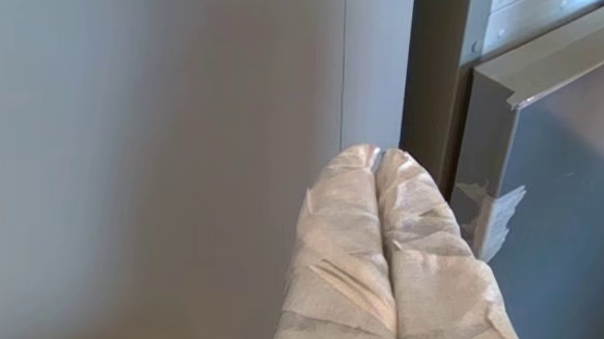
less depth (the surface at <534, 49> vs the surface at <11, 298>)	surface at <11, 298>
est. distance the surface at <162, 100> to the surface at <97, 2> (inches)	3.0
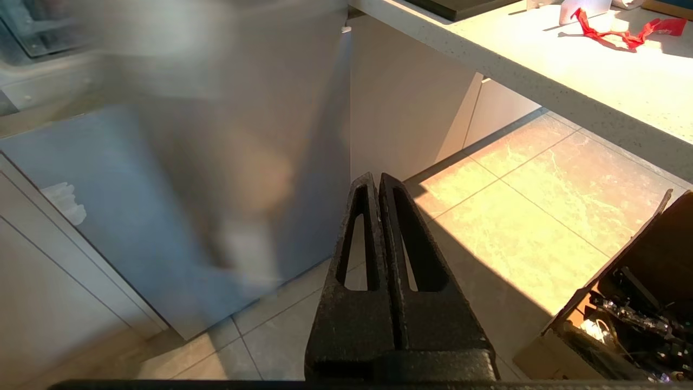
less depth (the surface at <548, 211> vs the surface at <126, 76>)	surface at <126, 76>
est. distance the surface at <548, 211> to the floor tiles near <519, 216> (inches)	4.8
